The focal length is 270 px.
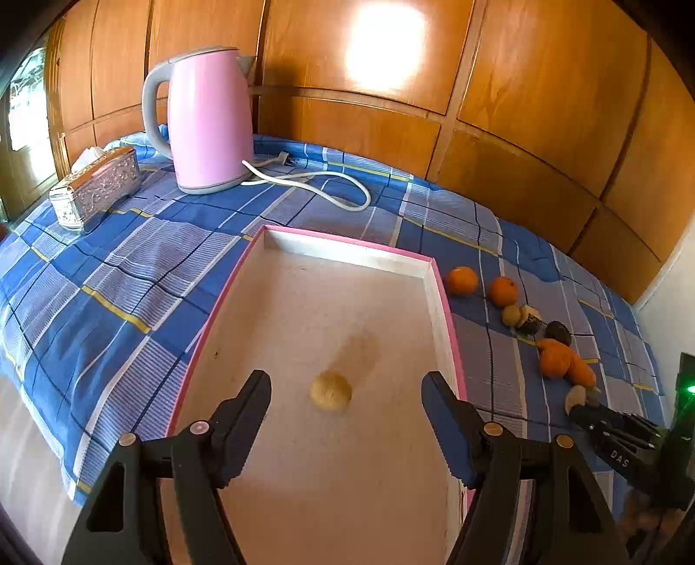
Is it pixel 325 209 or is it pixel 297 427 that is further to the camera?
pixel 325 209

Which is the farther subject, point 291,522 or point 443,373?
point 443,373

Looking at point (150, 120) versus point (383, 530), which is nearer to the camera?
point (383, 530)

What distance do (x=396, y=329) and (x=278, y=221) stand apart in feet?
0.68

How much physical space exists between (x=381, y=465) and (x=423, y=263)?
196 millimetres

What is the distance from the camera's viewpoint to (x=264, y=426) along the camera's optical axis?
0.16 m

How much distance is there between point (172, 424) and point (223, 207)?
0.31m

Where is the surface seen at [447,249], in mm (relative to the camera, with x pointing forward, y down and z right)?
(356, -76, 147)

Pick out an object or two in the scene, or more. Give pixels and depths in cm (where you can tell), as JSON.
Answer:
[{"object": "pink kettle", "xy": [209, 122], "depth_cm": 28.6}, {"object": "white cord", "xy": [317, 191]}, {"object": "pink-rimmed tray", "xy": [348, 244], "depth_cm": 27.1}, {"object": "silver tissue box", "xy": [98, 187]}, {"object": "small pale yellow round fruit", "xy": [331, 391], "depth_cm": 17.2}]

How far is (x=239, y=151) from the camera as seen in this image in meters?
0.35

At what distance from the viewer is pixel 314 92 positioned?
39.5 centimetres

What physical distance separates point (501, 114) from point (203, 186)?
0.53m

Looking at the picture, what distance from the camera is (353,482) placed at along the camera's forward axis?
14.6 cm

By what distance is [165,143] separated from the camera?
1.058 ft

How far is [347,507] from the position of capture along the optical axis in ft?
0.44

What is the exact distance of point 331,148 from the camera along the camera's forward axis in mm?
470

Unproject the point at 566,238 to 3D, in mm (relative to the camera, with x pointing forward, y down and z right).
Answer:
(442, -147, 508)

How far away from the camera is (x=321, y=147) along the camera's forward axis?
46.1 cm
